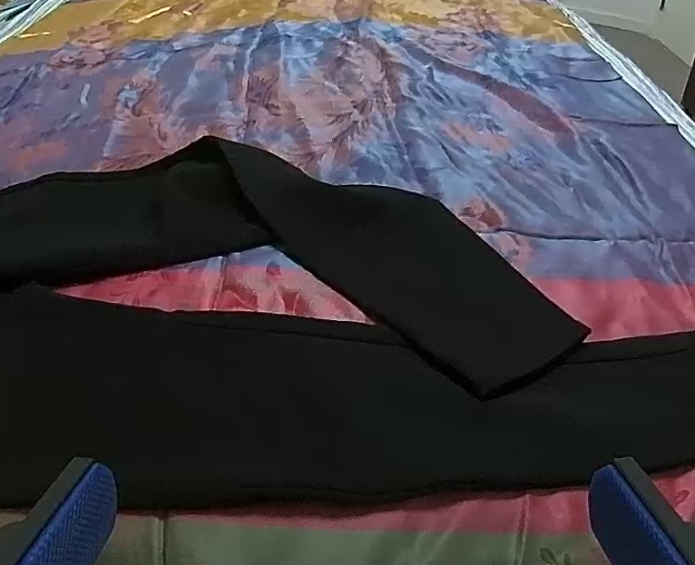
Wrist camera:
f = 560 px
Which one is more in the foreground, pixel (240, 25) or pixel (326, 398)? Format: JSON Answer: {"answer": "pixel (326, 398)"}
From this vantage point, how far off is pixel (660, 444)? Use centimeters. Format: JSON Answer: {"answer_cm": 31.6}
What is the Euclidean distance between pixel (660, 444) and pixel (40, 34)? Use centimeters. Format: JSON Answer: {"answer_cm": 130.4}
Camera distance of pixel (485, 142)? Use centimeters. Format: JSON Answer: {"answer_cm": 62.7}
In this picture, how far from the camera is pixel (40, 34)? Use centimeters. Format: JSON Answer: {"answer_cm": 101.2}
